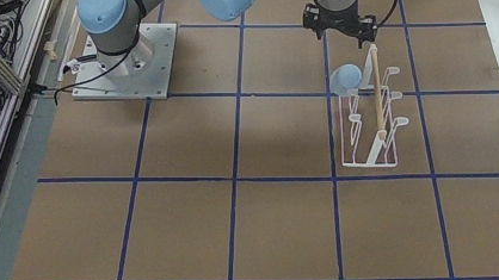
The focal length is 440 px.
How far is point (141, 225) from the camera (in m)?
1.008
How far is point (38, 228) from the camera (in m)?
1.006
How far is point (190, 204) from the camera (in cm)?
103.4
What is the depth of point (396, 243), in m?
0.984
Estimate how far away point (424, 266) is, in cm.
95.6
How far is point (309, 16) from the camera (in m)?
0.880
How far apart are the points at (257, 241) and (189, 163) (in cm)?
25.6
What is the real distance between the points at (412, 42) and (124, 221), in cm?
90.1
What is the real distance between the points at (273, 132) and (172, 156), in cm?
26.0
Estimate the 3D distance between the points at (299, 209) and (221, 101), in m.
0.356
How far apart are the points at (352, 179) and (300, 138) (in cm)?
16.6
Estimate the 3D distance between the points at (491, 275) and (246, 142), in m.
0.629
